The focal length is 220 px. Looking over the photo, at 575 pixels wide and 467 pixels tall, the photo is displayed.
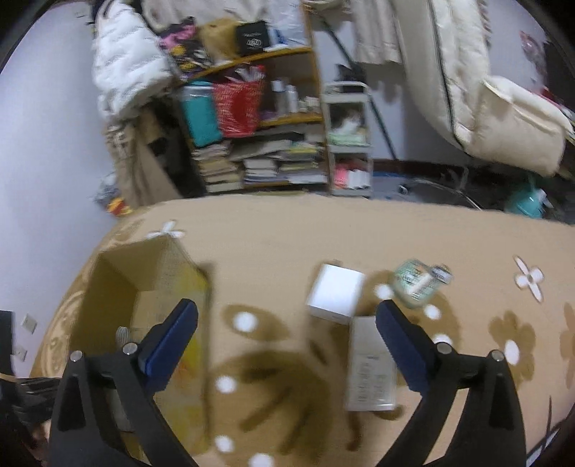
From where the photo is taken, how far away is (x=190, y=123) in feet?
2.808

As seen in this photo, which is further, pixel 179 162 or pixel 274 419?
pixel 179 162

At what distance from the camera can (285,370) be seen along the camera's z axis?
0.213 metres

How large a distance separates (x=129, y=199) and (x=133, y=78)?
2.254 feet

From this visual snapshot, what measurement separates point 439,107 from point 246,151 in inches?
34.36

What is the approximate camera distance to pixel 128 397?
1.57 inches

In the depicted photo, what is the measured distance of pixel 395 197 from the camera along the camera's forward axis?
1.021m

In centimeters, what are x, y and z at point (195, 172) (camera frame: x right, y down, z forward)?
(-50.7, -36.8, 113.2)

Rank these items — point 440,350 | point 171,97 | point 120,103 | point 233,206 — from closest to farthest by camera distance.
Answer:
point 440,350, point 233,206, point 120,103, point 171,97

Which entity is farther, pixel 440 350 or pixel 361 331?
pixel 361 331

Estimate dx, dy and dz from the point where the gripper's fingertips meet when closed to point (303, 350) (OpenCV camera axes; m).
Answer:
(0.019, 0.090, 0.098)

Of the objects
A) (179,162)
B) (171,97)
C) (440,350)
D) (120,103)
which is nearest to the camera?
(440,350)

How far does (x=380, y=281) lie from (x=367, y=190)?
0.842 metres

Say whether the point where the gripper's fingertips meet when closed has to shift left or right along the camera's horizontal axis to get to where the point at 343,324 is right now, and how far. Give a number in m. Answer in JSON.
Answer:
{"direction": "right", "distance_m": 0.066}

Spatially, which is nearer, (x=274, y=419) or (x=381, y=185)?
(x=274, y=419)

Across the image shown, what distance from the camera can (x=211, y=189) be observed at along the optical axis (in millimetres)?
1165

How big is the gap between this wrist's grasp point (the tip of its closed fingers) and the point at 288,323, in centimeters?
14.0

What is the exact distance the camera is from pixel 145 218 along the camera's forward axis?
1.656ft

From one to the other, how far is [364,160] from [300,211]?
2.704ft

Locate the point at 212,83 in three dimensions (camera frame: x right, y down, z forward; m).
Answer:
(-0.318, -0.674, 0.748)

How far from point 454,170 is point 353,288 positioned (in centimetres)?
134.4

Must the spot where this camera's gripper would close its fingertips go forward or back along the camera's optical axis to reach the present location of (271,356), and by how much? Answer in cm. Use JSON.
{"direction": "forward", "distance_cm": 9.7}

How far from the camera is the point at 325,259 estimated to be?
31.1 centimetres

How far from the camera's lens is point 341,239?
0.333 metres

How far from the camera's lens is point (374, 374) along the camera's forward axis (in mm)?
178

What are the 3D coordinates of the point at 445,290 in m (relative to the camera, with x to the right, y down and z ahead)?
(0.211, 0.068, 0.232)

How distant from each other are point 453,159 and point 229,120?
127.7cm
